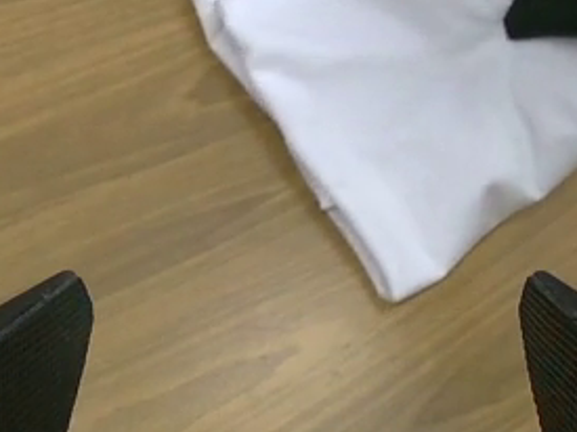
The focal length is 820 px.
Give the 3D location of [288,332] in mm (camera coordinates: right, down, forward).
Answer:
(1, 60, 427)

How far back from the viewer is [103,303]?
41.1cm

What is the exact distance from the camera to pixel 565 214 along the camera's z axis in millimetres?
493

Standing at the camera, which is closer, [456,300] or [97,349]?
[97,349]

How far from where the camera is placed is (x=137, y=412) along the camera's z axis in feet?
1.298

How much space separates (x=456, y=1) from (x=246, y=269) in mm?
181

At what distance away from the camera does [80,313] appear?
0.484ft

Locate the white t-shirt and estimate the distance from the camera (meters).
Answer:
(414,93), 0.451 meters

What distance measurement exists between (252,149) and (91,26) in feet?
0.377

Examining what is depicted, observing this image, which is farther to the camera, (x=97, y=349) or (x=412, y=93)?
(x=412, y=93)

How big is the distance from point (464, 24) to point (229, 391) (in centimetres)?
22.8

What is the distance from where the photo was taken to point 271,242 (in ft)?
1.453

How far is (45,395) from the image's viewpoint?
13.0cm

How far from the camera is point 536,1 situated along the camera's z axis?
0.410 meters

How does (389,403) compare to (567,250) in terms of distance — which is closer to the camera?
(389,403)

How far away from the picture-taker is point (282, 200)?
453 millimetres

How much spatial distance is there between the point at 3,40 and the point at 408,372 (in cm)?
28.0

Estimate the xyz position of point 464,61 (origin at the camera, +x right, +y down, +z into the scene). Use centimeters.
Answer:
(9.7, -8.4, 44.3)
